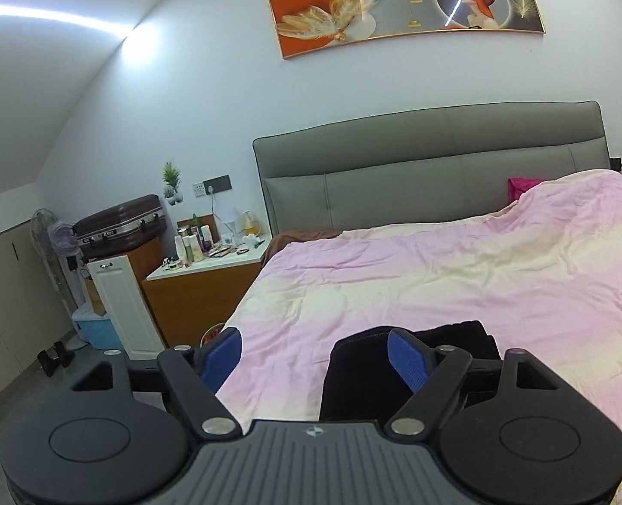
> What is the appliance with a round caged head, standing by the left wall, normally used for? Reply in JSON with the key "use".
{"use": "moving air to cool a room"}
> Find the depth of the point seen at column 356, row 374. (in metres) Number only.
0.50
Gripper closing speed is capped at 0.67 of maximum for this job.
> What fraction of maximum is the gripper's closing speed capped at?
0.67 of maximum
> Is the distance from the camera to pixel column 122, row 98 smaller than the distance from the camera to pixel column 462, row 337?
no
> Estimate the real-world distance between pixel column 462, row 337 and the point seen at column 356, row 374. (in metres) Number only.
0.19
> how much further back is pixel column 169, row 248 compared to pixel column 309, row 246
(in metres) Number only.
0.73
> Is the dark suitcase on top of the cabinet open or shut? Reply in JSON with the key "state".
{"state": "shut"}
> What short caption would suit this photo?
Robot gripper facing a bed
